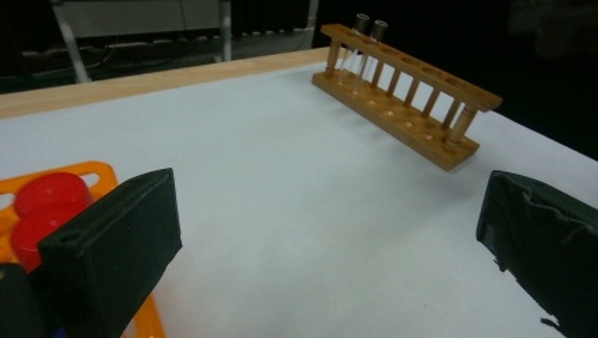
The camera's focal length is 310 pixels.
Operator: I need the width of the wooden tube rack. (in metres) Leave out the unit.
Robot: 0.090
Operator: Estimate the distance between the camera and the wooden tube rack. (in metres) Leave out the unit.
Robot: 0.370
Operator: Find the depth of the test tube at pixel (357, 26). (in metres) Leave out the unit.
Robot: 0.391
